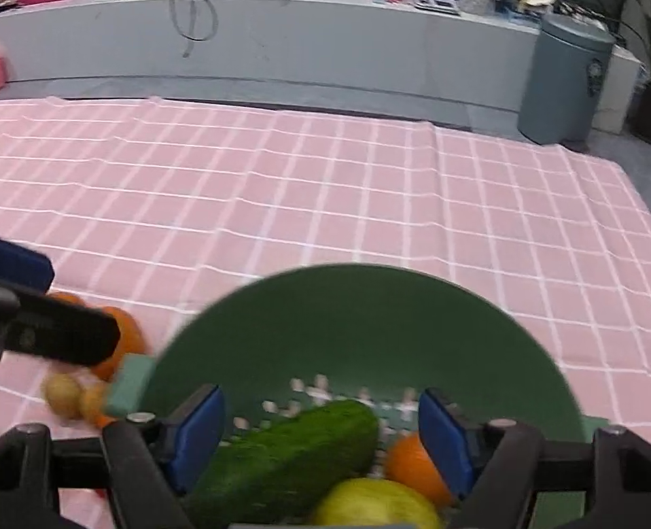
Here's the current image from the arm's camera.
[request] Tell me how far into the scene the small brown fruit at x=62, y=393 sits, measured from the camera.
[reply] roughly 264 millimetres
[request] So how far away from us is the green colander bowl at x=365, y=315 in this picture?
[reply] roughly 282 millimetres
[request] Say the depth of the yellow-green fruit at x=378, y=502.
[reply] roughly 196 millimetres
[request] For the log: distance between the cucumber at x=290, y=457 and the spot at pixel x=408, y=461?
[reply] roughly 65 millimetres
[request] What is the distance between the camera and the spot at pixel x=408, y=461?
[reply] roughly 226 millimetres
